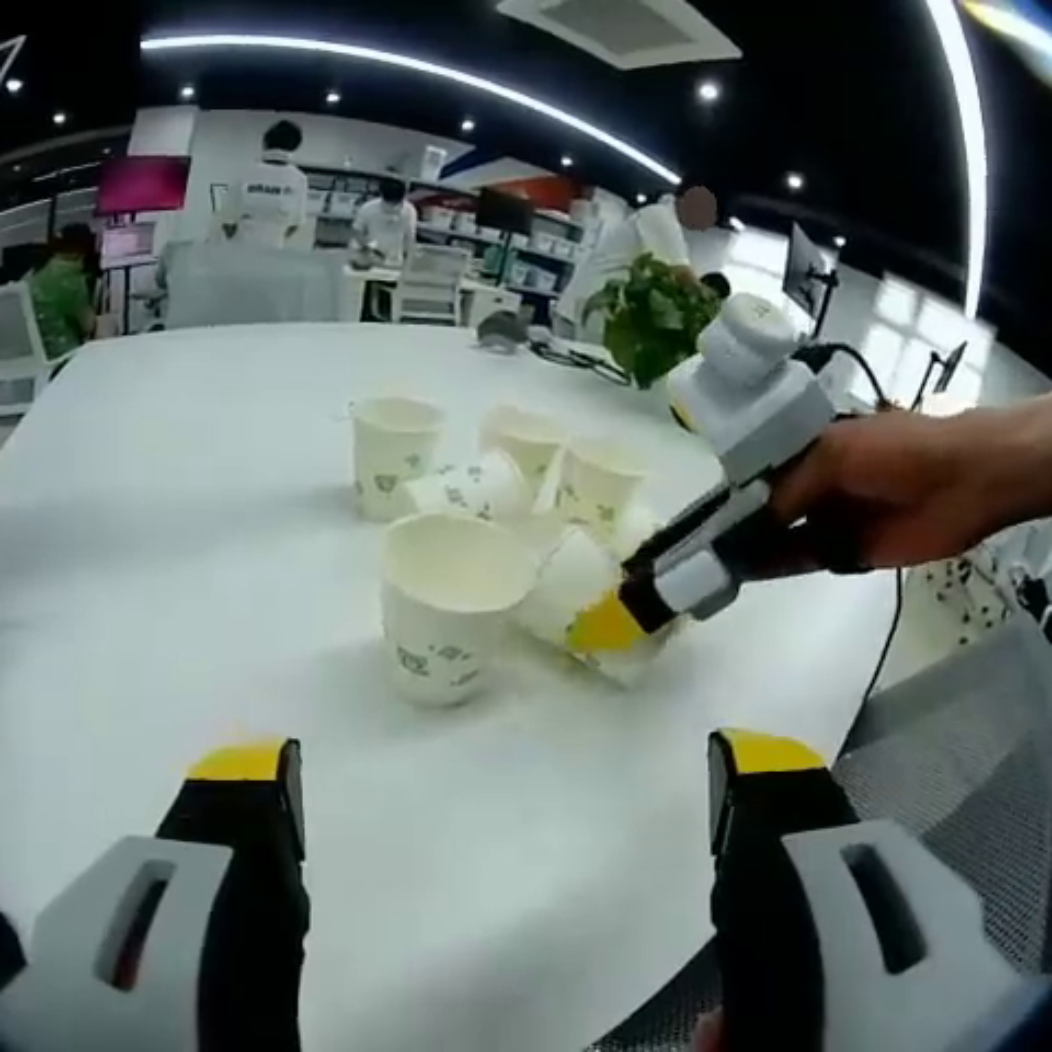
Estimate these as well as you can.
> When the wrist drifts right in the image from above the paper cup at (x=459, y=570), is it going toward or away from the potted plant?
toward
> Which way, rightward or leftward in the camera's view, must the paper cup be slid to knock into the potted plant?
rightward
> Moving straight from the camera at a steady speed, which of the paper cup or the potted plant would be reached later?
the potted plant
> If the paper cup and the potted plant swapped places, would the paper cup look bigger to the camera afterward?
no
